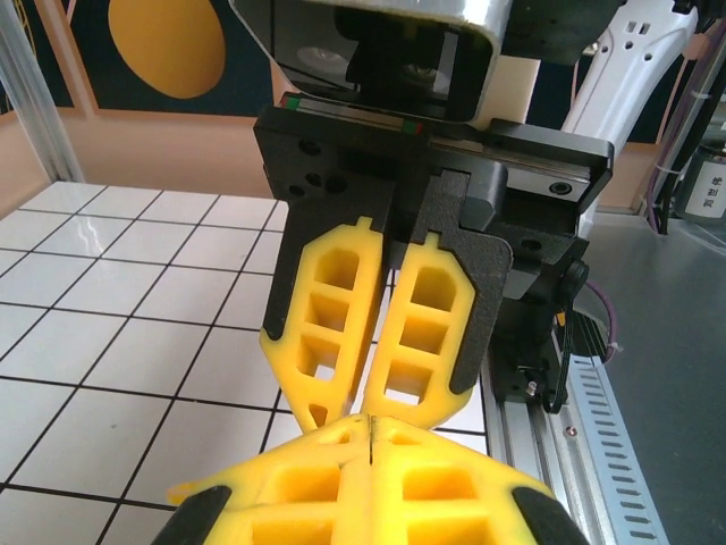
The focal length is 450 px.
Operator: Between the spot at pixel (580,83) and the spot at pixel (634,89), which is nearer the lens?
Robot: the spot at pixel (634,89)
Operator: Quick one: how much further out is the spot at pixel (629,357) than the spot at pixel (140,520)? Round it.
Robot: about 14 cm
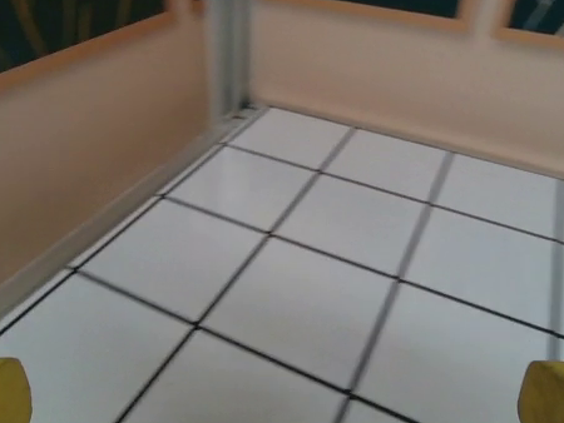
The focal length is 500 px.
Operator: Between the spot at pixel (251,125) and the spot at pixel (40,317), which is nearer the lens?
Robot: the spot at pixel (40,317)
